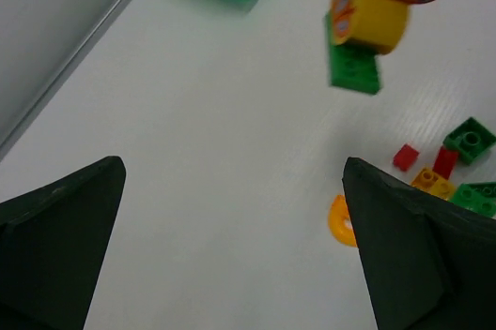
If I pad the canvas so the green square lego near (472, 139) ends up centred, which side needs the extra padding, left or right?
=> right
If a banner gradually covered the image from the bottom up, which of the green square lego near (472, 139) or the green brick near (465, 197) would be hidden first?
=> the green brick
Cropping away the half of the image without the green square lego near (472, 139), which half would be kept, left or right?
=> right
